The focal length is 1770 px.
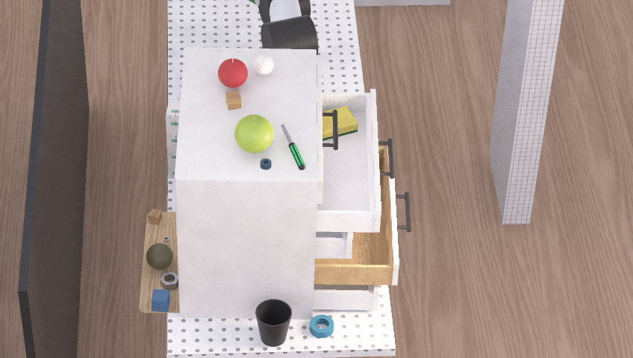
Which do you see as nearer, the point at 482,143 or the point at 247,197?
the point at 247,197

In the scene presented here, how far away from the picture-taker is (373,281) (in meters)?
3.959

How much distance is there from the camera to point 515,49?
5.223 m

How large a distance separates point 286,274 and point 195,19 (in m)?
1.118

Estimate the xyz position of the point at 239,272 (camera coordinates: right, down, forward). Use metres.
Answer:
(-0.169, 0.206, 3.907)

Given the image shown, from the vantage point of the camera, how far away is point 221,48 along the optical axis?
402.7cm

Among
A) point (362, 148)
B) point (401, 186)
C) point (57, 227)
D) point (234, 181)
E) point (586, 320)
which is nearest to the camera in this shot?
point (234, 181)

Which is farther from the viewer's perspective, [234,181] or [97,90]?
[97,90]

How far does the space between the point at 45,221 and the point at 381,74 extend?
207.7 cm

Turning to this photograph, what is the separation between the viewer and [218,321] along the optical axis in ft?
13.130

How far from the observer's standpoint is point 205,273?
3908 mm

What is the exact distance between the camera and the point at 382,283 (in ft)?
12.999

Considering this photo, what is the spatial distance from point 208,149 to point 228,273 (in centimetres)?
30.1

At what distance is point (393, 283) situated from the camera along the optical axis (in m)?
3.961

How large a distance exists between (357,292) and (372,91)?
0.470 metres

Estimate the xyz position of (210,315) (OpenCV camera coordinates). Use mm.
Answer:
(-238, 309, 4004)

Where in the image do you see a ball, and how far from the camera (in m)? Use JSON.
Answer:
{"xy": [159, 256], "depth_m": 4.068}

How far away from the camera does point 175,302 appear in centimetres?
403.9
